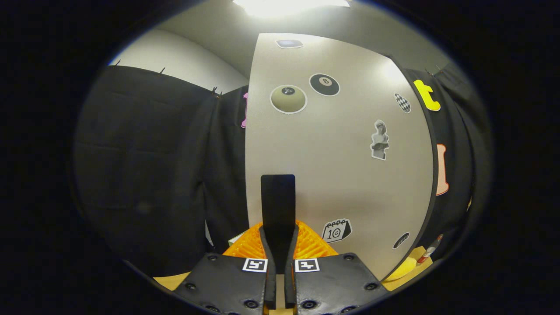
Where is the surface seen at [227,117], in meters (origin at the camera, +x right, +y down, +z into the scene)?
(-0.411, -0.380, 0.946)

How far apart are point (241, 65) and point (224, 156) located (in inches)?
75.60

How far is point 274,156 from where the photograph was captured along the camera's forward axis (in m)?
0.167

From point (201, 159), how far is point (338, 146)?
944 millimetres

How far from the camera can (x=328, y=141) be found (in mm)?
173

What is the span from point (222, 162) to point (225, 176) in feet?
0.380

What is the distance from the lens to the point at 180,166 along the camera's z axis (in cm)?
72.9

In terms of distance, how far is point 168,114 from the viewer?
653 millimetres

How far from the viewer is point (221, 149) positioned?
900mm

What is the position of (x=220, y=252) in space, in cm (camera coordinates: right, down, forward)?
(-44.8, 71.9, 74.7)

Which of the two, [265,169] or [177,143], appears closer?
[265,169]

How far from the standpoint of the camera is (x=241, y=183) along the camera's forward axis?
82.1 cm

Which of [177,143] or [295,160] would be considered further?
[177,143]

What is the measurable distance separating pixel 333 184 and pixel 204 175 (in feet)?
3.027

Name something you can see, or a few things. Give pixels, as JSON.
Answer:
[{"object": "white shoe cabinet door", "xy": [350, 175]}]

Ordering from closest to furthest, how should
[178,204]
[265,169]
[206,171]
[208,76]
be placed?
[265,169] < [178,204] < [206,171] < [208,76]

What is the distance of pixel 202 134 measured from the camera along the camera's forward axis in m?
0.913

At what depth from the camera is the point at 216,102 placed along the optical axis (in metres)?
1.046
